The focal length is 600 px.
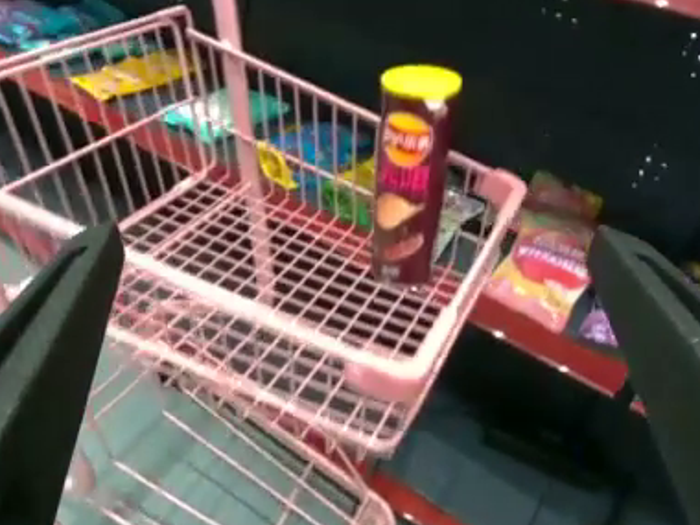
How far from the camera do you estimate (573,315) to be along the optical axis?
78.1cm

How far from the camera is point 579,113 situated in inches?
35.76

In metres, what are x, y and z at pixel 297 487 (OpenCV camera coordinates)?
(-0.092, 0.394, 1.047)

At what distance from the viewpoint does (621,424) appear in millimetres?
1047

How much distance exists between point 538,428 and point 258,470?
506 millimetres

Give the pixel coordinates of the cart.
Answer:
(260,262)

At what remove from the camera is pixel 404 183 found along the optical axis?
559 millimetres

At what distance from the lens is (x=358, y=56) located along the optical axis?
1.046 m

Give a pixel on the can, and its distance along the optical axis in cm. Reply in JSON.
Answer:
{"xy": [411, 170], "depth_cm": 54.8}

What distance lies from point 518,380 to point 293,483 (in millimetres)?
444

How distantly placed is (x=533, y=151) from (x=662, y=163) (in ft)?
0.593

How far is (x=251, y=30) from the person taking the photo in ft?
3.717

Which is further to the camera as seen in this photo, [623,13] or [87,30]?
[87,30]

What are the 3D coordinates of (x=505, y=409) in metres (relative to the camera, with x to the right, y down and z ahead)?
(0.283, 0.270, 1.117)

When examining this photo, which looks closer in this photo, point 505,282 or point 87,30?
point 505,282

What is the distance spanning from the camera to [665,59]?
0.819 metres

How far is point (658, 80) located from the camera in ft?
2.739

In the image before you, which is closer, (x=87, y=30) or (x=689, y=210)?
(x=689, y=210)

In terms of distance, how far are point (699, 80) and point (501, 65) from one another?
260 millimetres
